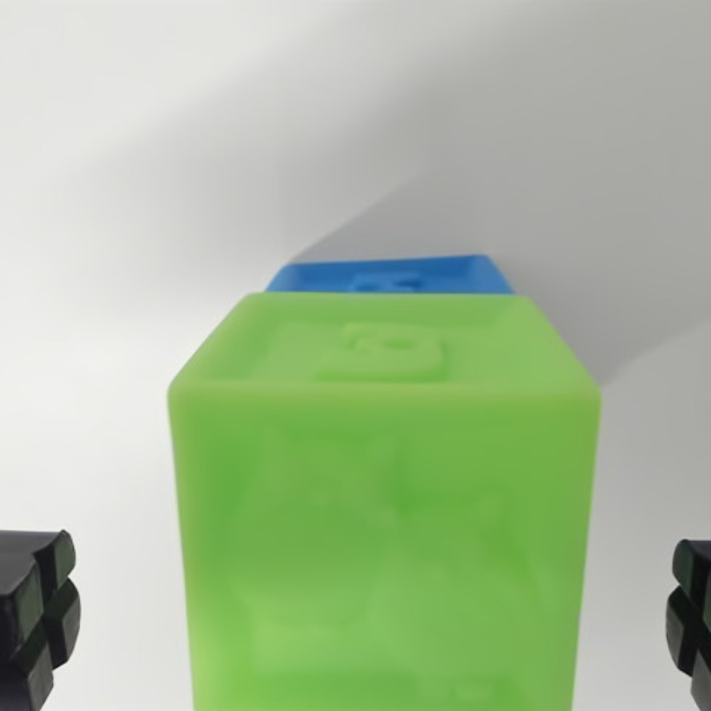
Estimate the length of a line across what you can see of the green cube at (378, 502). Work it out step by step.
Actual size: about 5.4 cm
Endpoints: (179, 502), (588, 502)
Size in pixels = 588 - 179 = 409 px
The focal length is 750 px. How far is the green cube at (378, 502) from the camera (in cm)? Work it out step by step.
Distance from the camera = focal length * actual size / size in pixels = 750 * 5.4 / 409 = 9.9 cm
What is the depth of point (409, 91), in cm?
18.3
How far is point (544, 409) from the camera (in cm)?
9.4
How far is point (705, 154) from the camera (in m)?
0.186
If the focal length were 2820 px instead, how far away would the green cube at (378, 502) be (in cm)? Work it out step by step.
Distance from the camera = focal length * actual size / size in pixels = 2820 * 5.4 / 409 = 37.2 cm
